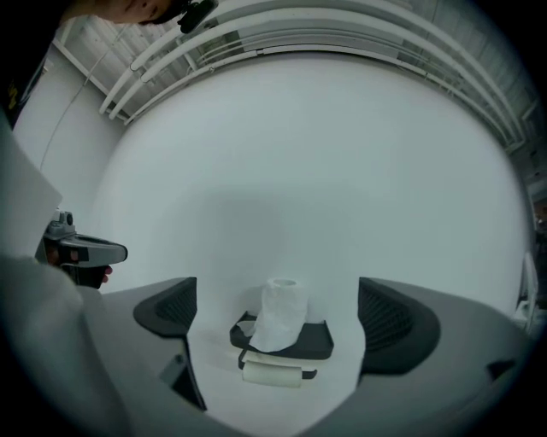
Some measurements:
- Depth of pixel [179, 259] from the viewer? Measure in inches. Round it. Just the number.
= 12
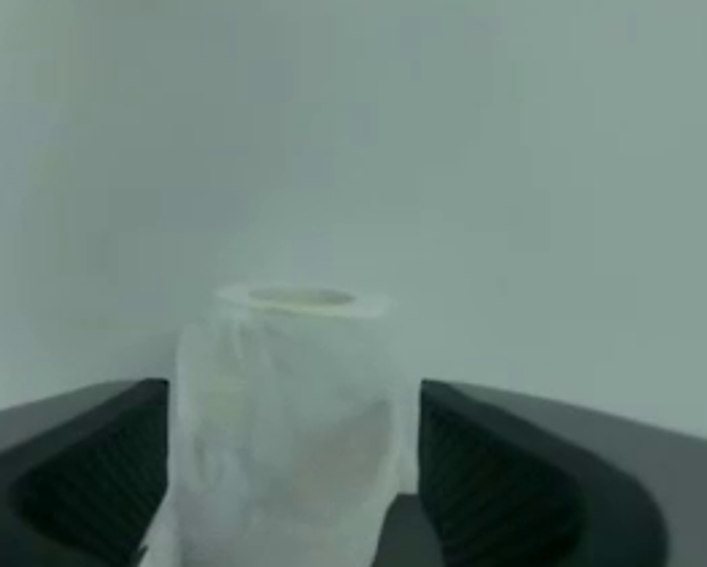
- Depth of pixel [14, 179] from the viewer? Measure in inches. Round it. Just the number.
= 7
